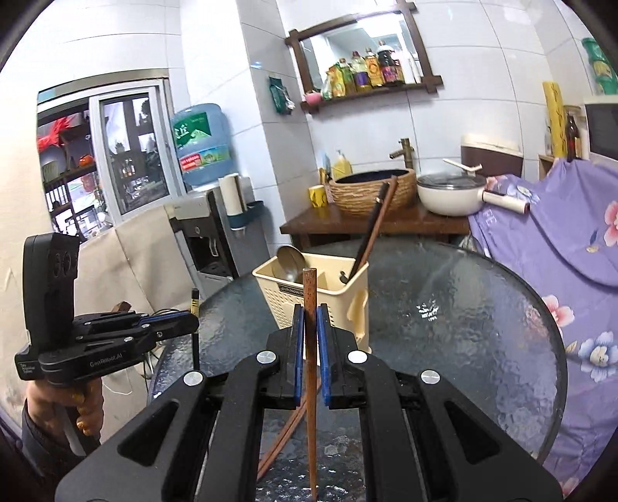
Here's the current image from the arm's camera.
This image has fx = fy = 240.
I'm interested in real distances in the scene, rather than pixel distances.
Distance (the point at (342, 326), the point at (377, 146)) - 1.12 m
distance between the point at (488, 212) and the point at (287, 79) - 1.17 m
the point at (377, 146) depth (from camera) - 1.13 m
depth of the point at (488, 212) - 0.63 m
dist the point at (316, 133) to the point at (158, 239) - 1.04 m
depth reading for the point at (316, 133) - 1.26 m
